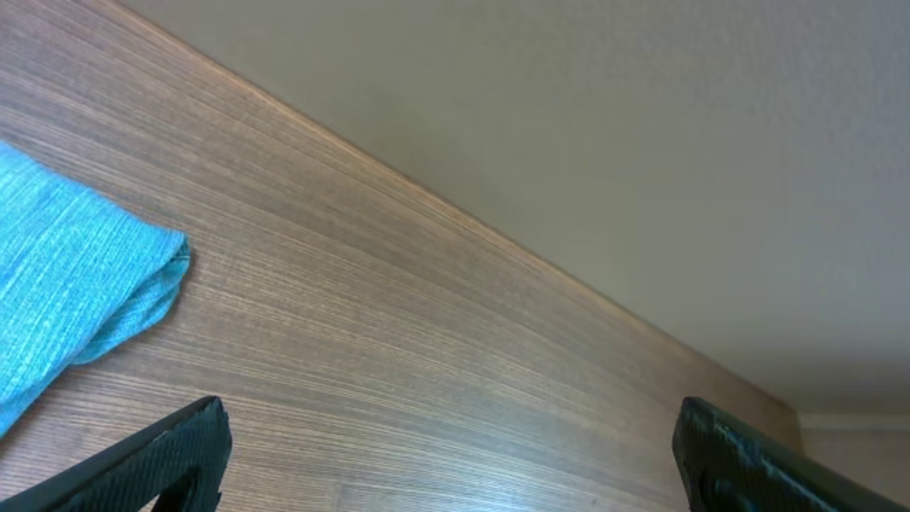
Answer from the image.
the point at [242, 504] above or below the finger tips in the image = below
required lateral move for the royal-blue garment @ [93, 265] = left
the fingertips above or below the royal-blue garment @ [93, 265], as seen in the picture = below
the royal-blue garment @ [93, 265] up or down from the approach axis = down
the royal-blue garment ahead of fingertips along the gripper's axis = 15.1 centimetres
